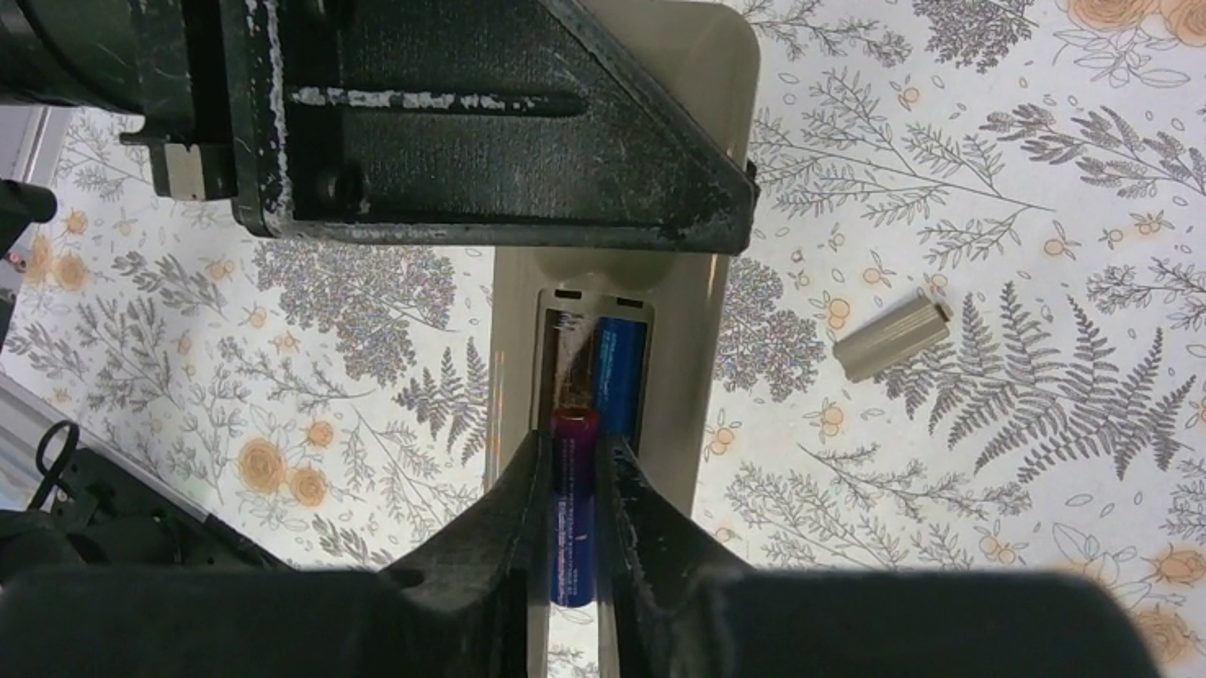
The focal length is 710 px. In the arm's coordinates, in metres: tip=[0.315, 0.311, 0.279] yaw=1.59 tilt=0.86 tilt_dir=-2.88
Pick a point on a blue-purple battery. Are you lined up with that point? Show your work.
Blue-purple battery: at (574, 420)
Where the gripper would land if lowered straight down: (574, 446)
Error right in the image: about 0.002 m
Error up in the image: about 0.006 m
Image right, in the arm's axes = (cos(yaw), sin(yaw)) = (cos(1.59), sin(1.59)) = (-0.019, 1.000)
Image up, in the arm's axes = (-sin(yaw), cos(yaw)) = (-1.000, -0.019)
Move = error right * image right + error up * image up = 0.002 * (-0.019, 1.000) + 0.006 * (-1.000, -0.019) = (-0.006, 0.002) m
Goal = tip + move = (0.315, 0.311) + (-0.006, 0.002) = (0.309, 0.313) m
Distance to move = sqrt((-0.006)^2 + 0.002^2) = 0.006 m
Lined up (within 0.02 m)? 0.006 < 0.02, so yes
